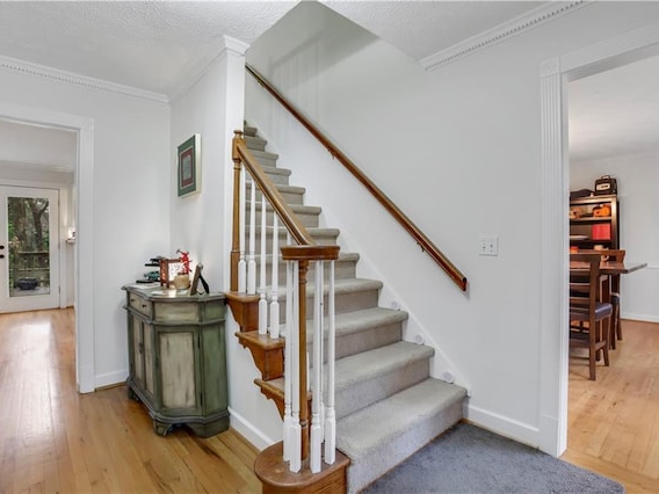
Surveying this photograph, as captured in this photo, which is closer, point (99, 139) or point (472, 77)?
point (472, 77)

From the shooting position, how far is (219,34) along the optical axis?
2267mm

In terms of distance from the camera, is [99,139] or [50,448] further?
[99,139]

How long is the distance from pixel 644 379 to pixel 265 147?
395cm

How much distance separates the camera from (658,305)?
5.45 metres

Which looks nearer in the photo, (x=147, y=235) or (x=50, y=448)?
(x=50, y=448)

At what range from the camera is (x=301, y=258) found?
4.86 ft

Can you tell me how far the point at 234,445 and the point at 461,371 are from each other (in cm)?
140

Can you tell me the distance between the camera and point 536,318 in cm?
202

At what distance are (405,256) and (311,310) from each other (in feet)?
2.51

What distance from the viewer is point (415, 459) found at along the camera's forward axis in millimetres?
1883

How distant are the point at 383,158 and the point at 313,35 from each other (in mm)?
1548

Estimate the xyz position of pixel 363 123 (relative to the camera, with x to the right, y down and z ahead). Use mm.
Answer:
(261, -954, 2939)

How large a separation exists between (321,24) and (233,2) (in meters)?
1.60

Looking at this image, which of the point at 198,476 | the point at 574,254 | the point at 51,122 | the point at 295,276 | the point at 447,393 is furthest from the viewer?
the point at 574,254

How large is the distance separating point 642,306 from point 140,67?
6886 mm

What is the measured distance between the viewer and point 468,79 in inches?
90.7

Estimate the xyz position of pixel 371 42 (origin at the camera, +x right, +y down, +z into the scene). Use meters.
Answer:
(0.32, -1.55, 2.88)

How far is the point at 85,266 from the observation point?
284 centimetres

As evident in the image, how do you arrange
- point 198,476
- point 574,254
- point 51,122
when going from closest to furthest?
point 198,476
point 51,122
point 574,254

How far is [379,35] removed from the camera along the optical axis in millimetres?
2225

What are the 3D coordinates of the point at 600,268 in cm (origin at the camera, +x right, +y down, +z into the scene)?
(234, 19, 335)

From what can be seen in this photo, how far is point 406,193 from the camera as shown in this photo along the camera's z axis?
8.62 ft
